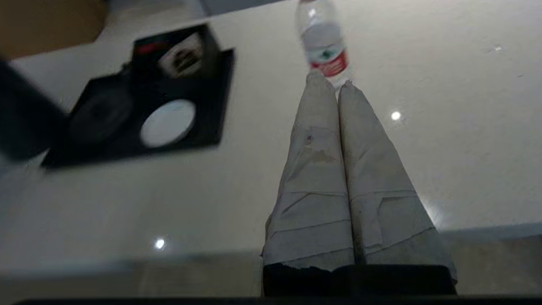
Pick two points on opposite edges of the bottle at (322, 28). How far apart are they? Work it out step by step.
Physical span ≈ 6.1 cm
Edges: (299, 36), (339, 24)
Span in the image = √((339 - 299)² + (36 - 24)²) = 42 px
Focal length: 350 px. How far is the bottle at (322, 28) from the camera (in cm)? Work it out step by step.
Depth = focal length · physical span / span in the image = 350 · 6.1 / 42 = 50.8 cm
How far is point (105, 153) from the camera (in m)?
0.633
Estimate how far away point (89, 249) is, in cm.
51.7
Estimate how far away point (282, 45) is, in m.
0.736
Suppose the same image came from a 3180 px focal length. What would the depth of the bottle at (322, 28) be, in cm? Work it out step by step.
Depth = focal length · physical span / span in the image = 3180 · 6.1 / 42 = 461.9 cm
